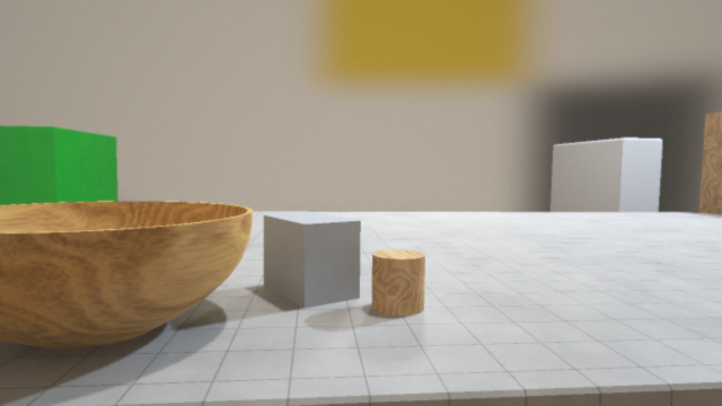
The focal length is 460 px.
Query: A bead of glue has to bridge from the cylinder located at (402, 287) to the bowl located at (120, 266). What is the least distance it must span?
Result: Approximately 7.9 centimetres.
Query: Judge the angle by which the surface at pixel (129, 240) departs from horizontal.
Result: Approximately 88°.
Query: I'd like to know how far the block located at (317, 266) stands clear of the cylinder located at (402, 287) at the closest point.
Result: Approximately 1.5 centimetres.
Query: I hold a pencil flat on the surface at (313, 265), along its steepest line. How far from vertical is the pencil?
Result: Approximately 0°.
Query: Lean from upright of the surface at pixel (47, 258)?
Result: Approximately 9°.
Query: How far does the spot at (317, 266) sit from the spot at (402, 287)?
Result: Approximately 5.9 centimetres.
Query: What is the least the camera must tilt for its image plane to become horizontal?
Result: Approximately 86°.
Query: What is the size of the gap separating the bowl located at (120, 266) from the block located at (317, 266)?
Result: Approximately 3.0 centimetres.
